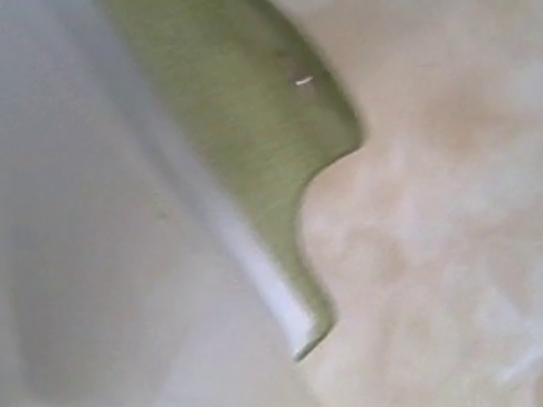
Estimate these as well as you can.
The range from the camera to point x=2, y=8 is 4.7 inches.
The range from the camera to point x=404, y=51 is 6.6 inches.
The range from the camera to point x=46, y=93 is 4.8 inches.
